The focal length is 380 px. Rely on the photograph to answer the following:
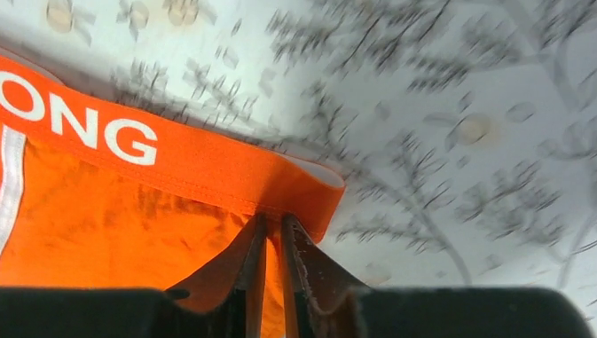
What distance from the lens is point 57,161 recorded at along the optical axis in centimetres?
14.3

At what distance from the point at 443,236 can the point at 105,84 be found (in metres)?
0.134

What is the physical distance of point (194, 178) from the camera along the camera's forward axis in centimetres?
13.8

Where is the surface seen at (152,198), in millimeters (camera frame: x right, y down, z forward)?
(-57, 11, 146)

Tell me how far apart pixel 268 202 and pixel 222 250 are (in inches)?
1.56

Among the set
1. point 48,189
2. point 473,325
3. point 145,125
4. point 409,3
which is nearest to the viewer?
point 473,325

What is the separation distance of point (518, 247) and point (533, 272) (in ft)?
0.050

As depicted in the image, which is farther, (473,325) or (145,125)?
(145,125)

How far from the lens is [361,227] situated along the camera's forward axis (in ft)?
0.488

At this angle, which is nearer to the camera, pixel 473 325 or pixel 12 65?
pixel 473 325

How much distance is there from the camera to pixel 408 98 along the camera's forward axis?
11.9 cm

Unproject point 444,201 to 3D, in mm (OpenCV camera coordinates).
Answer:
(51, 12, 138)

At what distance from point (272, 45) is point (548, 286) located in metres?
0.139

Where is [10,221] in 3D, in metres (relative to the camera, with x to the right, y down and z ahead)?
(-0.128, 0.023, 0.161)

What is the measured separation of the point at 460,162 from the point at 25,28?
0.151 metres

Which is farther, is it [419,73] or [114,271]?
[114,271]

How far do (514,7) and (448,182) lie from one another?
0.056 metres

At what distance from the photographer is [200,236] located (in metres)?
0.152

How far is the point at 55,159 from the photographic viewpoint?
143mm

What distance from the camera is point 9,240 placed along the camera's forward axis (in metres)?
0.167

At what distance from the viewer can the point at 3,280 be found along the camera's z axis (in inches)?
7.20

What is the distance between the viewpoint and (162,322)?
1.58 inches

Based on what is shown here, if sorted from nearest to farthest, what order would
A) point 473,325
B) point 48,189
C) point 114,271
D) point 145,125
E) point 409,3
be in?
1. point 473,325
2. point 409,3
3. point 145,125
4. point 48,189
5. point 114,271
